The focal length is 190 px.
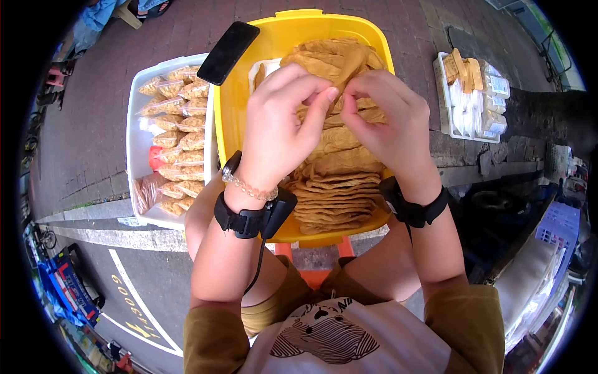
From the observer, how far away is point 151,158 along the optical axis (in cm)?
57.0

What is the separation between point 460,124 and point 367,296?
2.362 feet

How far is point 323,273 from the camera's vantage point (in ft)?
1.882

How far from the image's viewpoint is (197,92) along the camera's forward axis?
18.54 inches

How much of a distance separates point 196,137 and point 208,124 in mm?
78

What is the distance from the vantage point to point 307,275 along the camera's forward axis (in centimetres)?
56.0

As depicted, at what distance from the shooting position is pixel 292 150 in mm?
161

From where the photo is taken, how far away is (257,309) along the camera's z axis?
318mm

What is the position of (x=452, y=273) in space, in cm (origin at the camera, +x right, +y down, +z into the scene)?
(20.8, 12.0, 20.9)

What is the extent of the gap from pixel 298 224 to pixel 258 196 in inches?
12.60

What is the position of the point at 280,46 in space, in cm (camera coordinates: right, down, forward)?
(-9.9, -44.6, 44.9)

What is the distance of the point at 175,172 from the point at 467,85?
1.174 meters

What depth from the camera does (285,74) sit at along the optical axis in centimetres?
14.1

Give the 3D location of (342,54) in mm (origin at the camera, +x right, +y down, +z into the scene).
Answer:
(76, -360, 396)

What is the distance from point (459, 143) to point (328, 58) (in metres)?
0.747

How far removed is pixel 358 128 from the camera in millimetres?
172

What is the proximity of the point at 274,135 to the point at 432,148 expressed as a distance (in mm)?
820

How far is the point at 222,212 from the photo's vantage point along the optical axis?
0.590 feet
